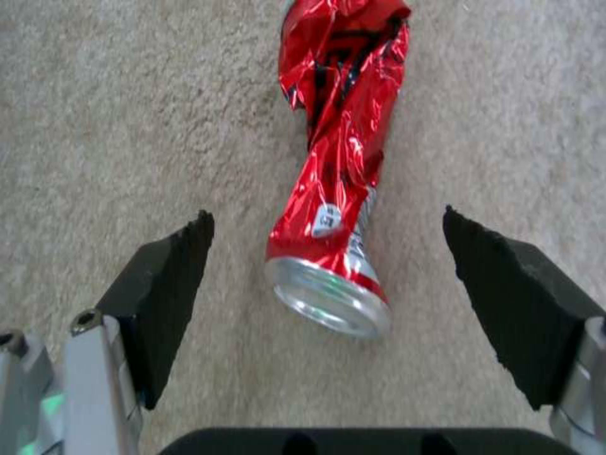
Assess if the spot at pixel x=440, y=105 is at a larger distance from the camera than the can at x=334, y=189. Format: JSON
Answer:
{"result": true}
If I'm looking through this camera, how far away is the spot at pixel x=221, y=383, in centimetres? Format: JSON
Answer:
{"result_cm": 16.4}
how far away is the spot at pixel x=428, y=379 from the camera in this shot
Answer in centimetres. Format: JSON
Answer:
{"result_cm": 14.8}
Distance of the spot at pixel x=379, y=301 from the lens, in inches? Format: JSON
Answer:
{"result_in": 4.7}
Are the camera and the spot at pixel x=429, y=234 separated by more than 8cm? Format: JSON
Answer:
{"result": true}
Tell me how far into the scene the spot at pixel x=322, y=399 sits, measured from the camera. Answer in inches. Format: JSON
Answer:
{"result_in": 6.1}
